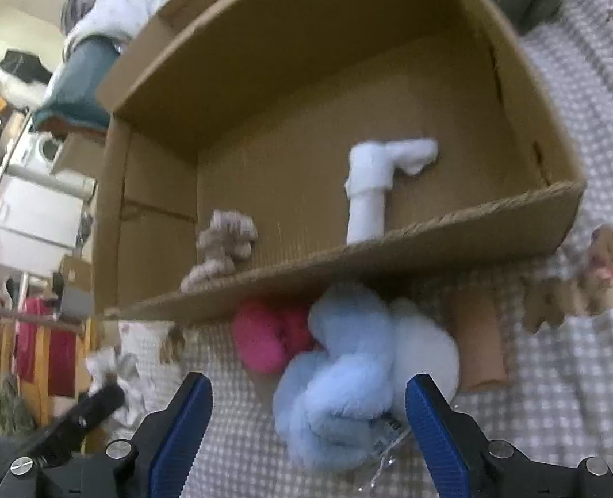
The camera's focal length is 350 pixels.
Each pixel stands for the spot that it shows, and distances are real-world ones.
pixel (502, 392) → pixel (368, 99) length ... 21 cm
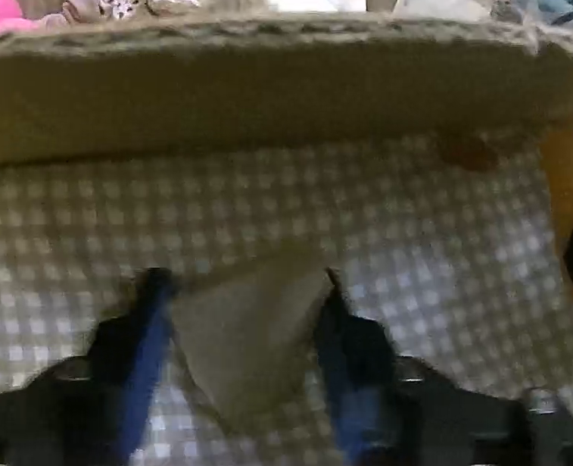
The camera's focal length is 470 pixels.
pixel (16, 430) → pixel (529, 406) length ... 9 cm
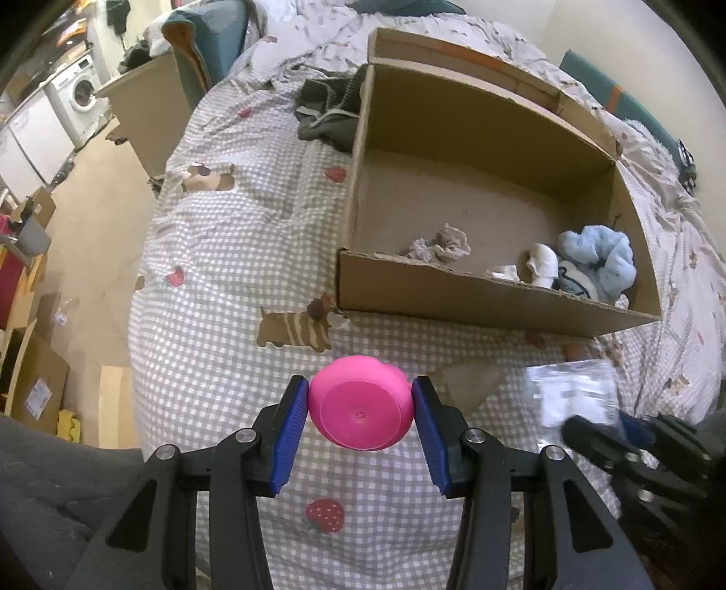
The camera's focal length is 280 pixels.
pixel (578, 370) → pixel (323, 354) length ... 17 cm
